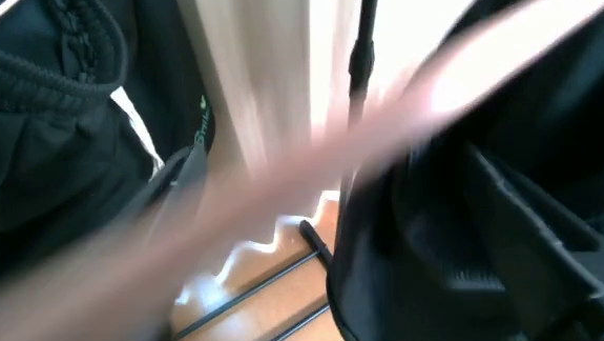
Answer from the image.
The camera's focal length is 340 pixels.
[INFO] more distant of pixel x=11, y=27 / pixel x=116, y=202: pixel x=116, y=202
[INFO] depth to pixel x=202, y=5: 48.0 cm
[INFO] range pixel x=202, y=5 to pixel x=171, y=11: 4.9 cm
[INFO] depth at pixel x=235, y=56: 59.7 cm
